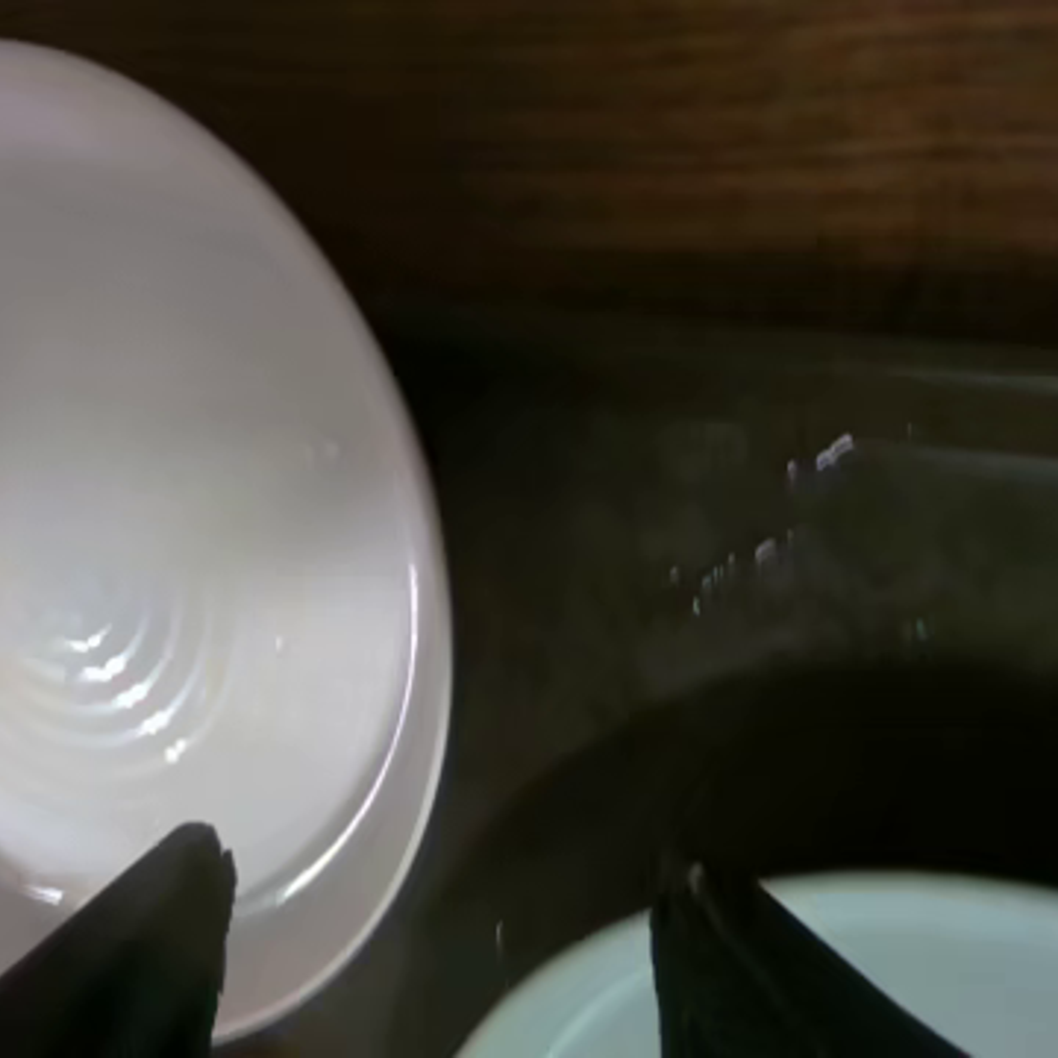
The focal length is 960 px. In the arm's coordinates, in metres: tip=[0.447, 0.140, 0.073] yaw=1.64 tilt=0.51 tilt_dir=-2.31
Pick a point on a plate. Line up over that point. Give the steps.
Plate: at (51, 533)
Going straight down, the gripper lands at: (592, 700)
Gap right in the picture ≈ -0.115 m
Gap up in the picture ≈ 0.026 m
Picture right, in the arm's axes = (cos(yaw), sin(yaw)) = (cos(1.64), sin(1.64)) = (-0.069, 0.998)
Picture up, in the arm's axes = (-sin(yaw), cos(yaw)) = (-0.998, -0.069)
Move = gap right * picture right + gap up * picture up = -0.115 * (-0.069, 0.998) + 0.026 * (-0.998, -0.069) = (-0.018, -0.117) m
New position = tip + move = (0.447, 0.140) + (-0.018, -0.117) = (0.429, 0.023) m
Distance to move = sqrt((-0.018)^2 + (-0.117)^2) = 0.118 m
Lined up before the move (within 0.02 m)? 0.118 >= 0.02, so no
